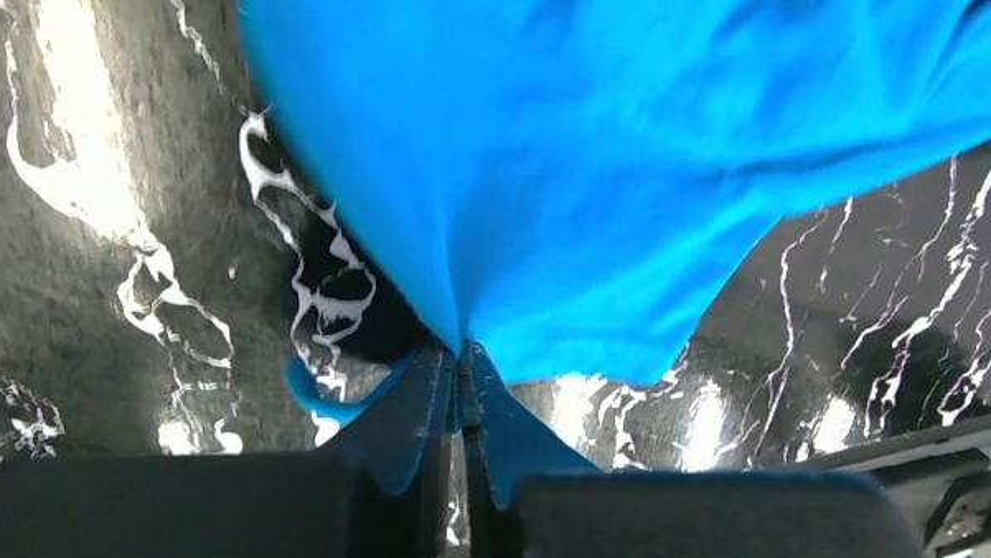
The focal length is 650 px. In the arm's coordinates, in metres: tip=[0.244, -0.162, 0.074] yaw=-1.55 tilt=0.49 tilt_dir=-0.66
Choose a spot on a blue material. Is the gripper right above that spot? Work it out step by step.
Blue material: at (559, 83)
Going straight down, the gripper lands at: (399, 247)
Gap right in the image ≈ 0.049 m
Gap up in the image ≈ 0.047 m
Image right, in the arm's axes = (cos(yaw), sin(yaw)) = (cos(-1.55), sin(-1.55)) = (0.021, -1.000)
Image up, in the arm's axes = (-sin(yaw), cos(yaw)) = (1.000, 0.021)
Move = gap right × image right + gap up × image up = 0.049 × (0.021, -1.000) + 0.047 × (1.000, 0.021) = (0.048, -0.048) m
Target = tip + move = (0.244, -0.162) + (0.048, -0.048) = (0.292, -0.210) m
Length of the move = √(0.048² + (-0.048)²) = 0.068 m
Lined up (within 0.02 m)? 0.068 ≥ 0.02, so no
